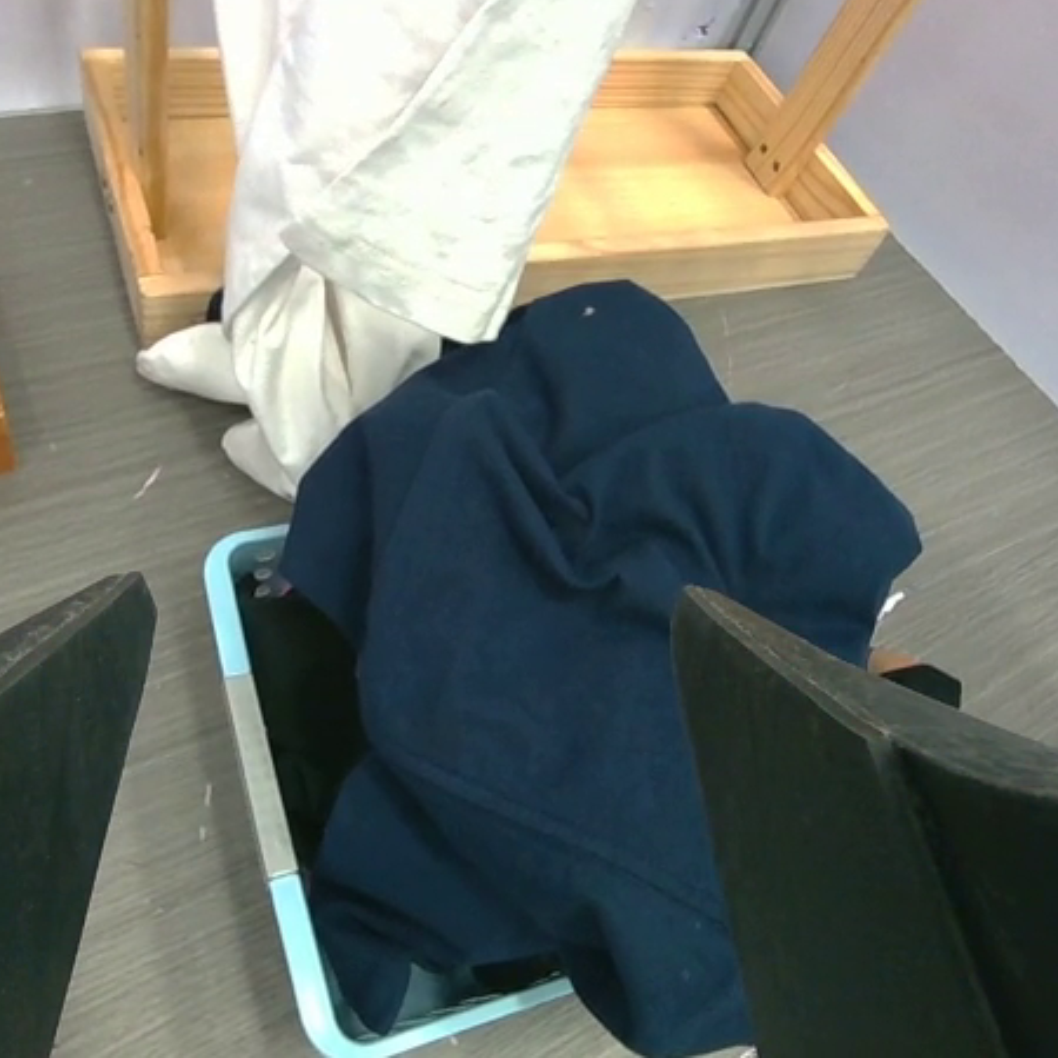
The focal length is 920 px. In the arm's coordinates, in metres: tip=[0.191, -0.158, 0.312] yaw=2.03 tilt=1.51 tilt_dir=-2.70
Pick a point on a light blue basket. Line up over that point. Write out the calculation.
Light blue basket: at (426, 1016)
Spot straight below the gripper: (285, 903)
Offset right in the image ≈ 0.056 m
Offset up in the image ≈ -0.032 m
Image right, in the arm's axes = (cos(yaw), sin(yaw)) = (cos(2.03), sin(2.03)) = (-0.443, 0.896)
Image up, in the arm's axes = (-sin(yaw), cos(yaw)) = (-0.896, -0.443)
Move = offset right · image right + offset up · image up = 0.056 · (-0.443, 0.896) + (-0.032) · (-0.896, -0.443) = (0.004, 0.064) m
Goal = tip + move = (0.191, -0.158) + (0.004, 0.064) = (0.195, -0.094) m
Length of the move = √(0.004² + 0.064²) = 0.064 m
Already lined up (within 0.02 m)? 0.064 ≥ 0.02, so no
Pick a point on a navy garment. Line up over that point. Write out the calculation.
Navy garment: at (504, 530)
Spot straight below the gripper: (285, 903)
Offset right in the image ≈ 0.057 m
Offset up in the image ≈ 0.104 m
Image right, in the arm's axes = (cos(yaw), sin(yaw)) = (cos(2.03), sin(2.03)) = (-0.443, 0.896)
Image up, in the arm's axes = (-sin(yaw), cos(yaw)) = (-0.896, -0.443)
Move = offset right · image right + offset up · image up = 0.057 · (-0.443, 0.896) + 0.104 · (-0.896, -0.443) = (-0.118, 0.005) m
Goal = tip + move = (0.191, -0.158) + (-0.118, 0.005) = (0.073, -0.153) m
Length of the move = √((-0.118)² + 0.005²) = 0.118 m
Already lined up (within 0.02 m)? 0.118 ≥ 0.02, so no
